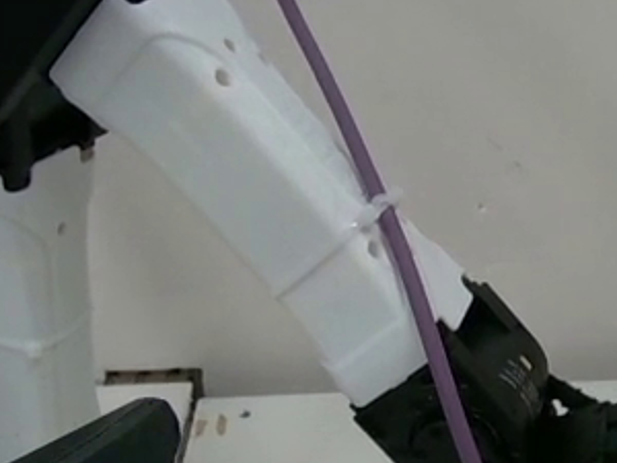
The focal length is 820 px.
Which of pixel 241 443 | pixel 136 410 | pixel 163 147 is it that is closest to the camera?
pixel 136 410

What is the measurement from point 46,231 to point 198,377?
0.46 meters

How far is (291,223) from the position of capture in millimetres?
316

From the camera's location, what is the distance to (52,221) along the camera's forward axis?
385 mm

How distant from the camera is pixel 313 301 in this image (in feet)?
1.06

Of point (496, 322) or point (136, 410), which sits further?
point (496, 322)

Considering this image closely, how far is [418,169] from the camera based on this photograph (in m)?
0.74

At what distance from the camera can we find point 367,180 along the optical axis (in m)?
0.34

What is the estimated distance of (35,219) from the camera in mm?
375

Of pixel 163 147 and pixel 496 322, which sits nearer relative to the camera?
pixel 163 147

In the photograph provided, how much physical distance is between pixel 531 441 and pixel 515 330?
2.20 inches

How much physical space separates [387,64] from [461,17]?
0.07 meters

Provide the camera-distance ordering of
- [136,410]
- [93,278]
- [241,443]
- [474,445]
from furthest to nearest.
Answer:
[93,278]
[241,443]
[474,445]
[136,410]

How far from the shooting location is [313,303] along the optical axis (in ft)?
1.06

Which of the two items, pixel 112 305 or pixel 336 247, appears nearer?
pixel 336 247

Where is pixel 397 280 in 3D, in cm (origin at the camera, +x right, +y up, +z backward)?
(3.5, -1.9, -32.0)

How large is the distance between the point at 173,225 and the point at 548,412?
1.570 ft

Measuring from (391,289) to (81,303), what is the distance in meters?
0.18

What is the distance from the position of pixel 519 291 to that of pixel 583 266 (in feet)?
0.22

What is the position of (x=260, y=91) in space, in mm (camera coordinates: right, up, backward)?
(-18, 53, -325)

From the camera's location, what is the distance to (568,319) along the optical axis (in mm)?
785

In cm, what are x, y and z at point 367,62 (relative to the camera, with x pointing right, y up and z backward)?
(5.2, 14.3, -71.1)

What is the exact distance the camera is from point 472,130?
28.61 inches
